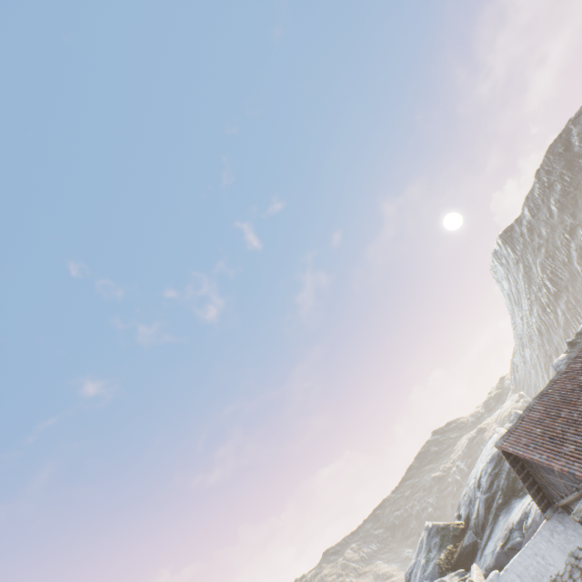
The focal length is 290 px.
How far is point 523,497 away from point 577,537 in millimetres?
11739

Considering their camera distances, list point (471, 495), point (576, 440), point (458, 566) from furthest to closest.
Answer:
point (471, 495) > point (458, 566) > point (576, 440)

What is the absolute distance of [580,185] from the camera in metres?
79.1

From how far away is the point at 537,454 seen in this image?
12.4m

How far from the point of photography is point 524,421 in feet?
46.5

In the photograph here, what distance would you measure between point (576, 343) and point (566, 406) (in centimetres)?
2107

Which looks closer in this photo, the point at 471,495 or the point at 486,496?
the point at 486,496

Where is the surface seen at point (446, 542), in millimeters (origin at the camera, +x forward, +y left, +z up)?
(26406, -14152, -22817)

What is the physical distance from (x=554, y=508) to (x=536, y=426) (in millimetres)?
4295

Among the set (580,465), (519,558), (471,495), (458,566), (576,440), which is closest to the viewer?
(580,465)

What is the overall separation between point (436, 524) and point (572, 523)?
1810 centimetres

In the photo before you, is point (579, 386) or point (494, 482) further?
point (494, 482)

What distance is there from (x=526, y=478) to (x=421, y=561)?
18632mm

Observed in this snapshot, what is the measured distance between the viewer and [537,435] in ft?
43.1

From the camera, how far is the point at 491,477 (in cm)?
2653

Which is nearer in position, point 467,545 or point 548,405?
point 548,405

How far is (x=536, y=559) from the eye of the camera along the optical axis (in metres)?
13.5

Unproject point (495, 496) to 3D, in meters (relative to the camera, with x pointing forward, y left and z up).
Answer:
(25.41, -17.82, -17.90)

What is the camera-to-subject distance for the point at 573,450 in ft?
38.0

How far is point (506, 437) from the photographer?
45.6ft

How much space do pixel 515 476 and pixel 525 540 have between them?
33.6 feet

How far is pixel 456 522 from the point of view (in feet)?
92.3

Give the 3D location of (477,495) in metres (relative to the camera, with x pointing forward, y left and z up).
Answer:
(27.56, -17.70, -19.34)
